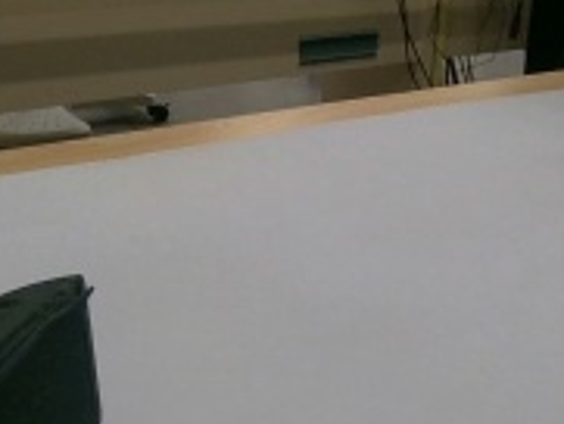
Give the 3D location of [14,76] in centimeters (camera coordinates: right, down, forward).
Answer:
(-52.0, -26.3, 139.9)

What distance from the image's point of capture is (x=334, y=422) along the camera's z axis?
0.222 meters

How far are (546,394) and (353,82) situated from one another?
1.533 metres

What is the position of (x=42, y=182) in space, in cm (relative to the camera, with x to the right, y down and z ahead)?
(-13.4, -1.6, 39.7)

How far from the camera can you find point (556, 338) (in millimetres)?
258

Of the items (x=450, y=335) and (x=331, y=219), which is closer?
(x=450, y=335)

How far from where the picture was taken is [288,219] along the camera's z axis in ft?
1.156

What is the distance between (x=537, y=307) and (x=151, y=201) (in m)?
0.208

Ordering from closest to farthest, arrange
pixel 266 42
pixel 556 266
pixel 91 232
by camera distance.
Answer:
pixel 556 266, pixel 91 232, pixel 266 42

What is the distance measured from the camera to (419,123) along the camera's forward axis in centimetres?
48.1

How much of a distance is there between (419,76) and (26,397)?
1.779 m

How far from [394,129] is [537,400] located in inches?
10.68

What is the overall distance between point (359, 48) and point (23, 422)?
5.487 ft

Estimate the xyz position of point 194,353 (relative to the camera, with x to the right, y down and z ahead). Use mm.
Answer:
(-32, 54, 257)

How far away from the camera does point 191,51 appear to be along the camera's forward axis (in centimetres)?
151.9

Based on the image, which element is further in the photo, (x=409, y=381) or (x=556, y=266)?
(x=556, y=266)

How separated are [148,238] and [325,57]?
1.379 meters

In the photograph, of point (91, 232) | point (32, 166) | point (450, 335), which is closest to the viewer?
point (450, 335)

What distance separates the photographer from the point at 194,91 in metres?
1.597

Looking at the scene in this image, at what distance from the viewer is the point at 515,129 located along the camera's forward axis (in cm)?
46.9

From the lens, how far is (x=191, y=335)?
0.875 feet

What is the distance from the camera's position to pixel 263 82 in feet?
5.314

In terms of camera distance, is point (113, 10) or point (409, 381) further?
point (113, 10)
